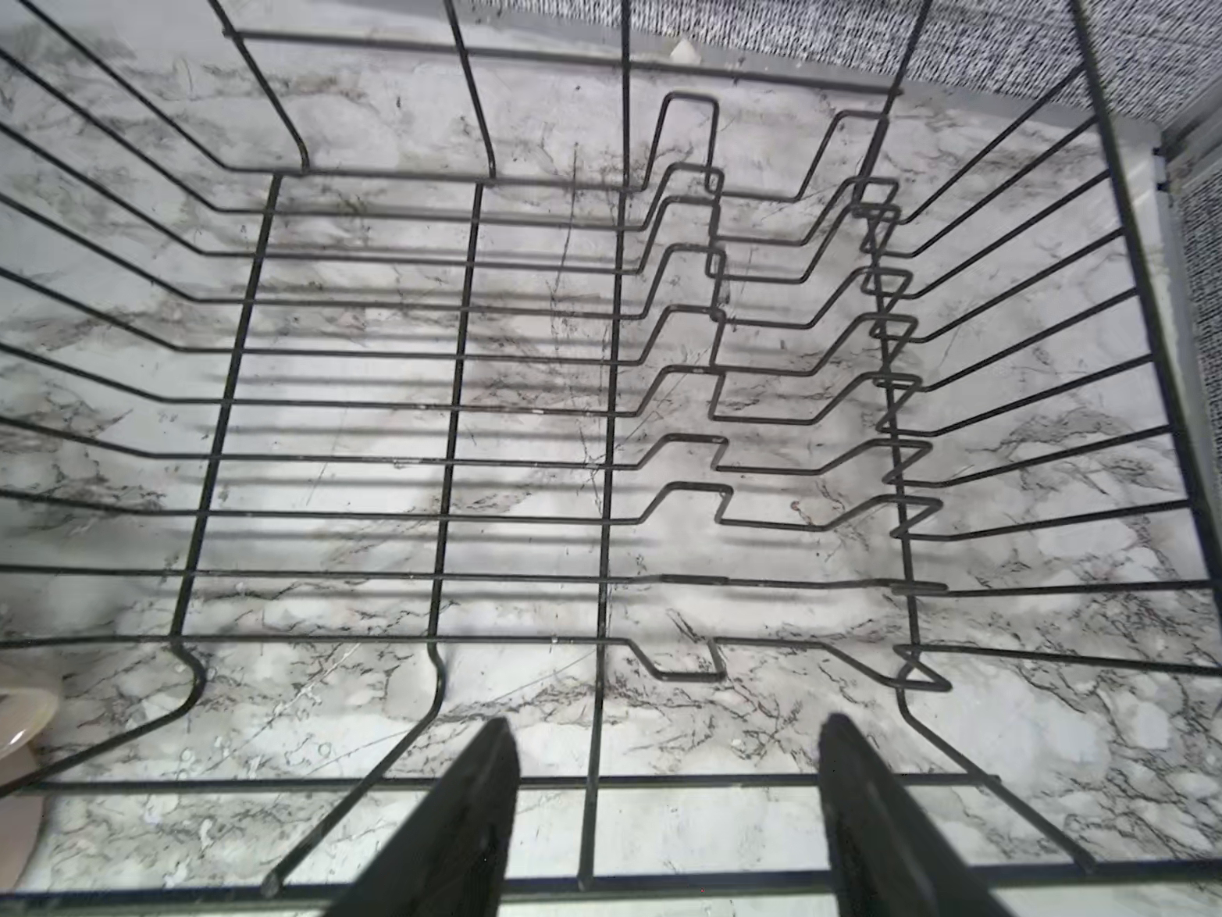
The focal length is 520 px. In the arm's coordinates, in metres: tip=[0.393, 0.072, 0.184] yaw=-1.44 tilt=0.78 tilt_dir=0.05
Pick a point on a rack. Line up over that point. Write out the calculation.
Rack: at (637, 226)
Spot straight below the gripper: (632, 672)
Offset right in the picture ≈ 0.000 m
Offset up in the picture ≈ 0.239 m
Picture right, in the arm's axes = (cos(yaw), sin(yaw)) = (cos(-1.44), sin(-1.44)) = (0.130, -0.991)
Picture up, in the arm's axes = (-sin(yaw), cos(yaw)) = (0.991, 0.130)
Move = offset right × picture right + offset up × picture up = 0.000 × (0.130, -0.991) + 0.239 × (0.991, 0.130) = (0.237, 0.031) m
New position = tip + move = (0.393, 0.072) + (0.237, 0.031) = (0.630, 0.103) m
Length of the move = √(0.237² + 0.031²) = 0.239 m
Lined up before the move (within 0.02 m)? 0.239 ≥ 0.02, so no
